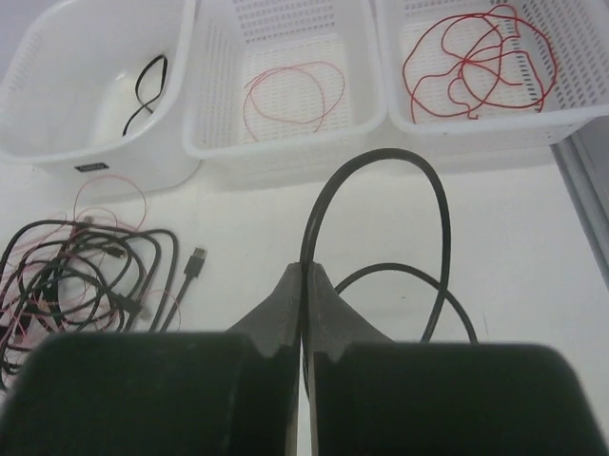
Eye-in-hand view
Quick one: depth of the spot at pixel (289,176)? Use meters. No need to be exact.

Somewhere near 0.55 m.

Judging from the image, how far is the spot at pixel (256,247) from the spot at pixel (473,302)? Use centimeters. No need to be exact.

Looks like 28 cm.

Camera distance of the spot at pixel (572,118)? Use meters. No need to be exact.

Depth: 0.40 m.

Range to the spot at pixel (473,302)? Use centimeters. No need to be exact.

I'd estimate 43 cm.

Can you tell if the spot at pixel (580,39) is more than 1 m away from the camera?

No.

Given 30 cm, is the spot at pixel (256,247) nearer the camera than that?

No.

